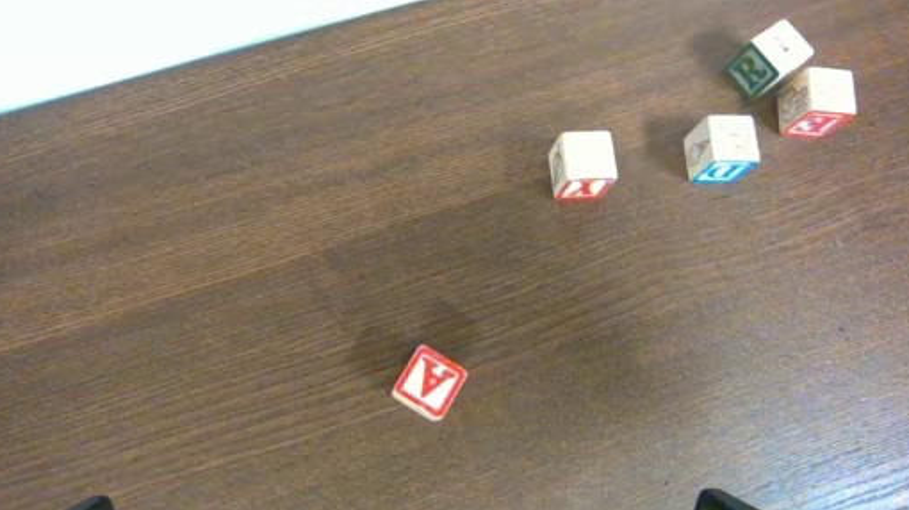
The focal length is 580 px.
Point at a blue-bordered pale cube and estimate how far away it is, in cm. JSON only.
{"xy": [722, 152], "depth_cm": 35.1}
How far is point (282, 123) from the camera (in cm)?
37.0
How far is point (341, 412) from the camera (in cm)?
33.3
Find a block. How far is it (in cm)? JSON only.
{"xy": [434, 378], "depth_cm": 31.1}
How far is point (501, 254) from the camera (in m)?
0.360
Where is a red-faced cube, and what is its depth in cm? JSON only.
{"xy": [818, 97], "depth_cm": 36.2}
